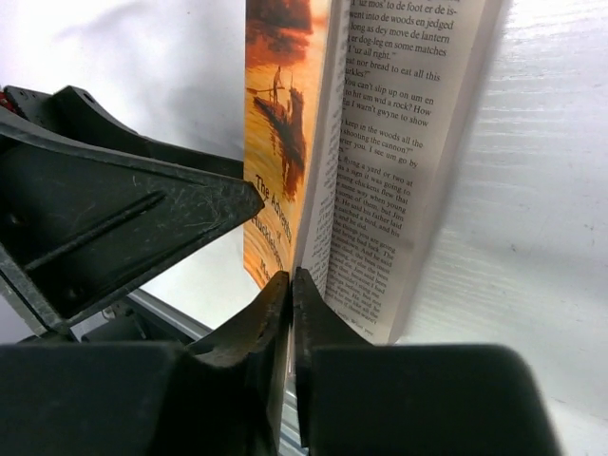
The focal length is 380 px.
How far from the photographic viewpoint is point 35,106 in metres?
0.175

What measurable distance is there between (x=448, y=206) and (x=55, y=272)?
15.2 centimetres

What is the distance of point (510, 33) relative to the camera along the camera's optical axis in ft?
0.403

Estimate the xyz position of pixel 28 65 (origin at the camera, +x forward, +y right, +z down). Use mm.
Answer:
(419, -312, -187)

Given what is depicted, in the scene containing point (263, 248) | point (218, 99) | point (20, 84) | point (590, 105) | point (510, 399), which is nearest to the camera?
point (510, 399)

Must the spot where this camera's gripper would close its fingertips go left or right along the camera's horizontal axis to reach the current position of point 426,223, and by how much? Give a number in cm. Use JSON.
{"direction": "right", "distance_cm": 5.9}

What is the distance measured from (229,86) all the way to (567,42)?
166 mm

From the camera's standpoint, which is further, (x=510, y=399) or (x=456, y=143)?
(x=456, y=143)

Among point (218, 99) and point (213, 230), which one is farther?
point (218, 99)

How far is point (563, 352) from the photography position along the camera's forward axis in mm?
149

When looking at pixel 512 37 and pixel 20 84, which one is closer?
pixel 512 37

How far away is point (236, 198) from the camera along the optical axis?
5.60 inches

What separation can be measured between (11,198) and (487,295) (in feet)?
0.604

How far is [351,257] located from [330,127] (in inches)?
3.33

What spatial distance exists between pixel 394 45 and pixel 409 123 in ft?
0.103

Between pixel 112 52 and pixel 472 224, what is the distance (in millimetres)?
295

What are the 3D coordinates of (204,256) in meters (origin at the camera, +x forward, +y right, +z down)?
(0.311, -0.084, 0.021)

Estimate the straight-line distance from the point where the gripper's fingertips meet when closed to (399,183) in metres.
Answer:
0.065

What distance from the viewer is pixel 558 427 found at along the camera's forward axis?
16.2 centimetres

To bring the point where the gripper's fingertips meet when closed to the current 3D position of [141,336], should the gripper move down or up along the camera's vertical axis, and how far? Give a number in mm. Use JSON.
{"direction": "down", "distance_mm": 105}

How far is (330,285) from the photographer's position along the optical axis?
22.1 cm

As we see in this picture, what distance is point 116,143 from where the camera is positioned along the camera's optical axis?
0.709ft

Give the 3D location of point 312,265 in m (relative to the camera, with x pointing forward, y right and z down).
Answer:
(0.156, 0.003, 0.014)

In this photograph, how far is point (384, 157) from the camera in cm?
16.9

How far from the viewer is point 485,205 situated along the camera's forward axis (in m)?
0.148

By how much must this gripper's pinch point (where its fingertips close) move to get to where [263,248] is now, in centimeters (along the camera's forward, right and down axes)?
(5.4, -1.8, -1.0)

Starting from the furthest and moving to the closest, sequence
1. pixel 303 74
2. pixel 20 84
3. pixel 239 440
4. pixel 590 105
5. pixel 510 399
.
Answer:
pixel 20 84
pixel 303 74
pixel 590 105
pixel 239 440
pixel 510 399
